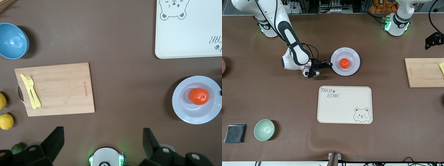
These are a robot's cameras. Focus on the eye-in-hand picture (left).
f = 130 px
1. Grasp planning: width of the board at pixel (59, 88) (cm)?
roughly 23.9 centimeters
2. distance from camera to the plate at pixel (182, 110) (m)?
roughly 0.631 meters
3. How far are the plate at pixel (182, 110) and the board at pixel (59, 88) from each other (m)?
roughly 0.581 meters
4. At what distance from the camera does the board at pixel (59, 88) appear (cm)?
roughly 61.0 centimeters
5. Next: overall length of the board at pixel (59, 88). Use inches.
roughly 13.9 inches
